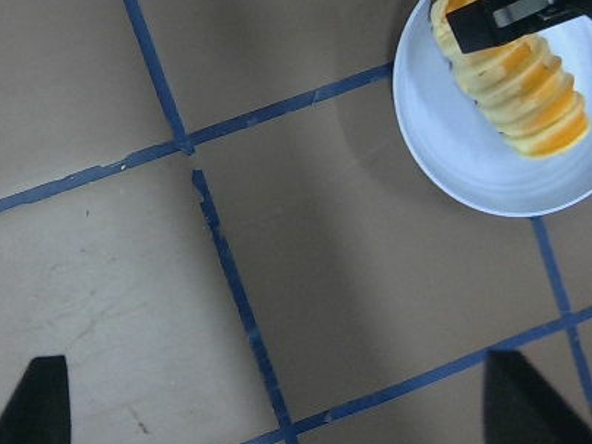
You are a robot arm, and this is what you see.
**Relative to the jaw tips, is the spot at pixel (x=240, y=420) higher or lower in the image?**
lower

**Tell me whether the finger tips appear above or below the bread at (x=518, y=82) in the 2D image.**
below

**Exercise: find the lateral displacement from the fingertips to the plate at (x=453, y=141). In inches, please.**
right 6.5

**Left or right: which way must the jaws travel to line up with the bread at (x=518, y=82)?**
right

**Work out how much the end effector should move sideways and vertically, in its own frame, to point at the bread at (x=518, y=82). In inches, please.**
right 7.6, up 2.0

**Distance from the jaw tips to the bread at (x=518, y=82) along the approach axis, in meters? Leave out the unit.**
0.323

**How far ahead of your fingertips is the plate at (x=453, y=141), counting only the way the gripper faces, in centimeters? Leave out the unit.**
36.3

